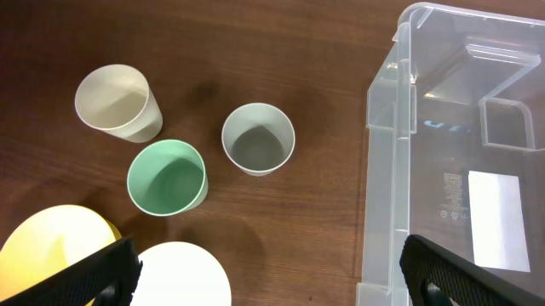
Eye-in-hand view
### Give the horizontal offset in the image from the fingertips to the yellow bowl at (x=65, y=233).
Measured sideways from the fingers, the position of the yellow bowl at (x=65, y=233) is 250 millimetres left.

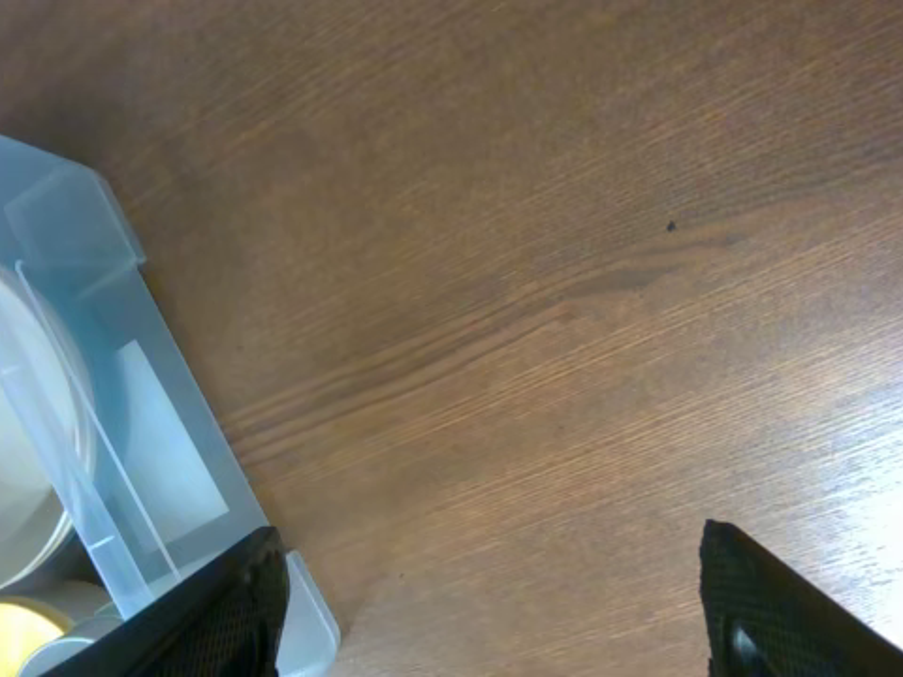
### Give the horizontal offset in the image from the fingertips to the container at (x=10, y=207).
Measured sideways from the fingers, the position of the container at (x=10, y=207) is 233 millimetres left.

